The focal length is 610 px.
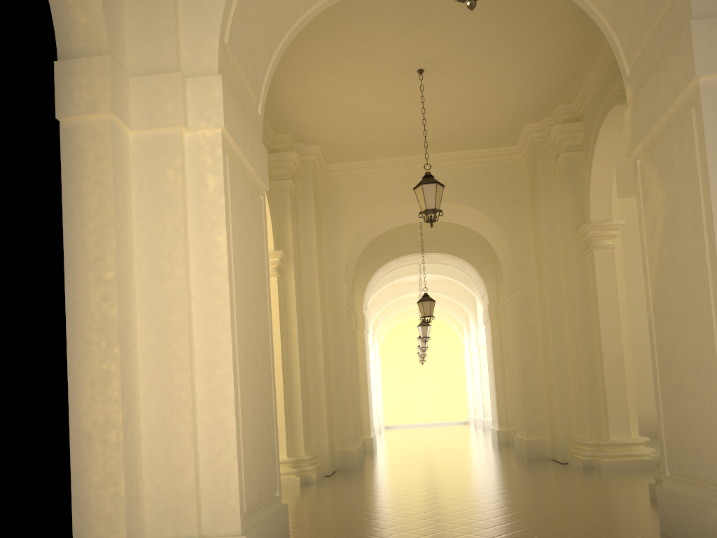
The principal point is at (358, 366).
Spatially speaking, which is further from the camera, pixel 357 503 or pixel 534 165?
pixel 534 165

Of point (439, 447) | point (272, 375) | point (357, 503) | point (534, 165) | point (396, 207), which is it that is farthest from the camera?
point (439, 447)

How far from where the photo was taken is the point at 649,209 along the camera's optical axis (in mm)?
5569

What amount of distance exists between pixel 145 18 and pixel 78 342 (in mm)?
2624

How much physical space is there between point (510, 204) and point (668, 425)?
857 cm

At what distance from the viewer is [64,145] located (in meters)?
4.51

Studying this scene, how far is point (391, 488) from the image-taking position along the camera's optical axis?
9.74 meters

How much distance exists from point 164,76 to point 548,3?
601 cm

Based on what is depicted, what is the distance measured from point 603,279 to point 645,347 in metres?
7.30

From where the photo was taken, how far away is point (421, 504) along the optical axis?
8.03 m

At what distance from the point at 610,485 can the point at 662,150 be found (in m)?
5.04

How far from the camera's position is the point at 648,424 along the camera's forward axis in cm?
1684

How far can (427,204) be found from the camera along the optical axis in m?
9.50

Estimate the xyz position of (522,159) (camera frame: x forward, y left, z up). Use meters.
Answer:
(13.03, -3.49, 4.41)

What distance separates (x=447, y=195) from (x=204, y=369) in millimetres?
9764

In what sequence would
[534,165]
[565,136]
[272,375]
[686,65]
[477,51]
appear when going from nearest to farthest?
[686,65], [272,375], [477,51], [565,136], [534,165]

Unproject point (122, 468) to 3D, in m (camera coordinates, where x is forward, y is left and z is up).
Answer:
(4.33, 1.67, -0.72)

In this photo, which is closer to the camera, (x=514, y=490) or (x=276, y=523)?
(x=276, y=523)

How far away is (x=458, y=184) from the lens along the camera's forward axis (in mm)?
13191

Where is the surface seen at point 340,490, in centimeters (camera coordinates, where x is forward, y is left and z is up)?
(995, 29, -200)

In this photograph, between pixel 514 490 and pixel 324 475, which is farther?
pixel 324 475

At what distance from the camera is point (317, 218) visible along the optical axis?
12.8m

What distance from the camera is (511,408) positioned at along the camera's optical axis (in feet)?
56.1
